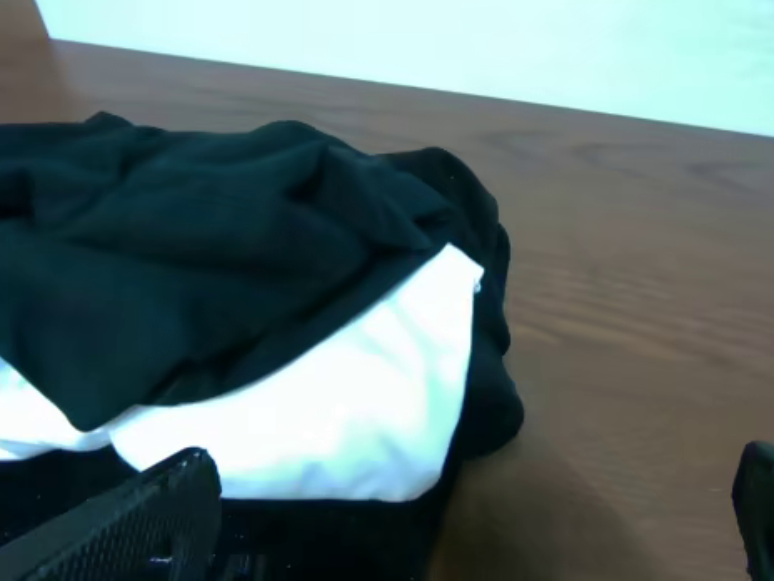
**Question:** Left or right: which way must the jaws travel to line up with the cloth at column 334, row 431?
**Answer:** Measured against the claw, the cloth at column 334, row 431 lies left.

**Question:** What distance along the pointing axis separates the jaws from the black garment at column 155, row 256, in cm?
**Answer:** For the fingertips to be even with the black garment at column 155, row 256, the arm must advance 6.9 centimeters.

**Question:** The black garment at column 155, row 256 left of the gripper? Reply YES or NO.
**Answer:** YES

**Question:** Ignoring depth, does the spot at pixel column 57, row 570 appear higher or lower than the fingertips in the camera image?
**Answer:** In the camera image, the spot at pixel column 57, row 570 appears lower than the fingertips.

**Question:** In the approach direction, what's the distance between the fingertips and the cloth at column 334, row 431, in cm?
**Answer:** The remaining forward travel before the fingers are even with the cloth at column 334, row 431 is 6.2 centimeters.

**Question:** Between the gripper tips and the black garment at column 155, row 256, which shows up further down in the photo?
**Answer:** In the photo, the gripper tips appear further down.

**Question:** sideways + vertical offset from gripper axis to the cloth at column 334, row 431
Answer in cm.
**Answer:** To center the cloth at column 334, row 431 on the tool axis, the gripper moves 4.1 centimeters to the left and 4.6 centimeters down.

